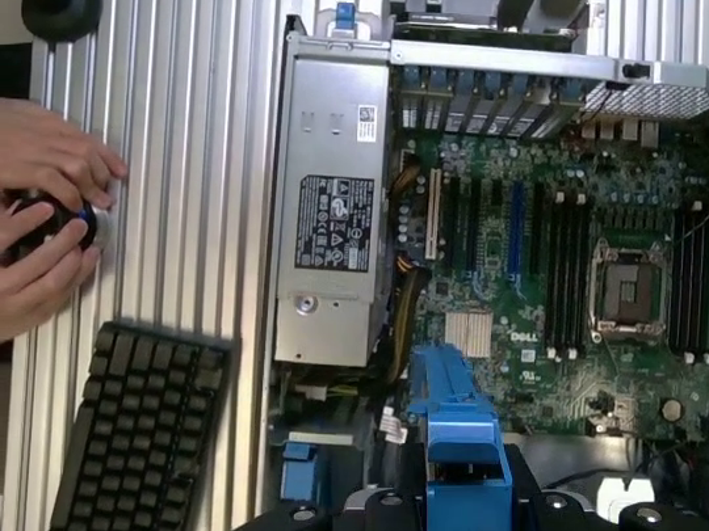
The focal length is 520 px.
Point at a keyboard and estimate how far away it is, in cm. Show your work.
Pixel: (125, 451)
Endpoints: (69, 438), (200, 471)
Span in the image = sqrt((200 - 69)^2 + (471 - 438)^2) = 135 px
Real span: about 12.3 cm
Depth = focal length * real span / span in the image = 520 * 12.3 / 135 = 47.4 cm
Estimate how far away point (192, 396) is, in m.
0.474
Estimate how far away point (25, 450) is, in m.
0.502
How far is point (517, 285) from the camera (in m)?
0.492
